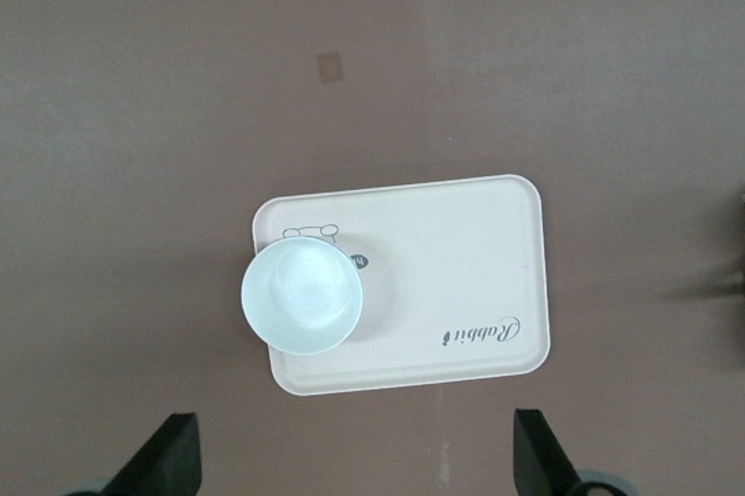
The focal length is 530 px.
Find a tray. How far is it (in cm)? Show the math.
Location: (447, 254)
Edges: (394, 187), (413, 384)
Apparent size = √((413 − 394)² + (384 − 187)²) = 198 px
Real size ≈ 21.9 cm
Distance from the camera = focal length × real size / apparent size = 530 × 21.9 / 198 = 58.6 cm
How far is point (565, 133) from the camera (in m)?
0.56
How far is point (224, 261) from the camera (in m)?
0.57
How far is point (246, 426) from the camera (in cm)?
59.5
